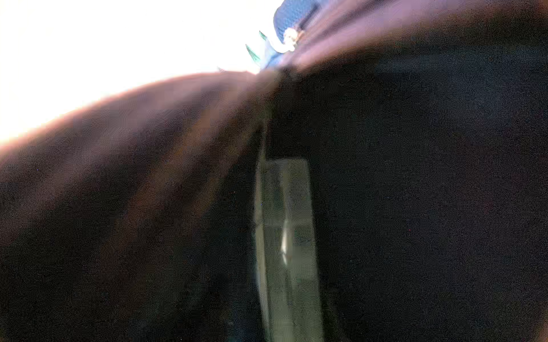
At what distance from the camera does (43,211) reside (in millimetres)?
45

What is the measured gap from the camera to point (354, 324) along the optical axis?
6.3cm

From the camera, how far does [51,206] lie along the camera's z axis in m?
0.046

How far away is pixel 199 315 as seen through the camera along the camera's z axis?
0.214 feet

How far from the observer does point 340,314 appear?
0.071 meters

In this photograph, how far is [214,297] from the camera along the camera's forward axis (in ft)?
0.221

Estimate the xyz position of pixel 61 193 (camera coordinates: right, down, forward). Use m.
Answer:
(-0.053, 0.004, 0.048)

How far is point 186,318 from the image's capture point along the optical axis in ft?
0.205

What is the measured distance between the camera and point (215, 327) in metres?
0.066

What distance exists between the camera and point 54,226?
0.045m
